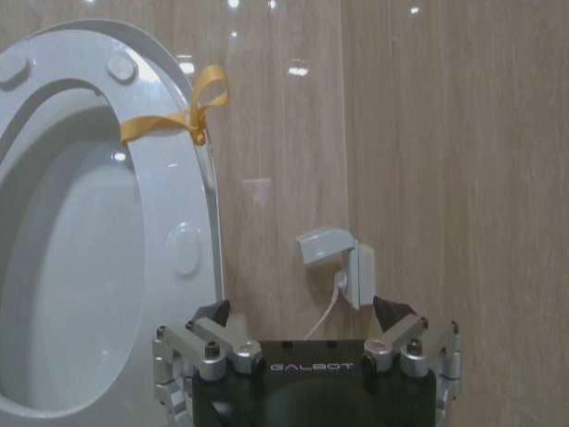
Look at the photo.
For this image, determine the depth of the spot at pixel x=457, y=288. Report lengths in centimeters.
36.9 cm
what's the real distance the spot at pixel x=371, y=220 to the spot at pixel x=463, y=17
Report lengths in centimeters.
32.8 cm
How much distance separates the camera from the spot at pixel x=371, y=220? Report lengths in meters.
0.615 m
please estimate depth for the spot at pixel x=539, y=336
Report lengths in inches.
10.3 in
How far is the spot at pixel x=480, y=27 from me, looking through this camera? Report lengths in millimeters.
320 mm
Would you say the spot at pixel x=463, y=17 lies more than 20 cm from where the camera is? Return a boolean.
true
